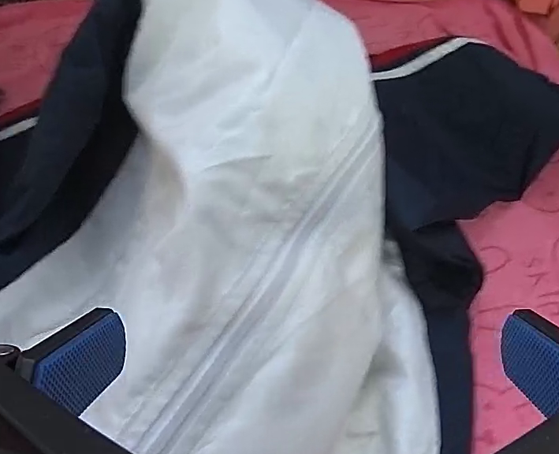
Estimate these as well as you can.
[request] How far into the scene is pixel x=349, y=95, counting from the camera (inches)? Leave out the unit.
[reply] 13.9
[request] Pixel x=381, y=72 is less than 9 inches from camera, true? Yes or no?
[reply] no
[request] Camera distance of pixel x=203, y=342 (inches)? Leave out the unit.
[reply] 10.7
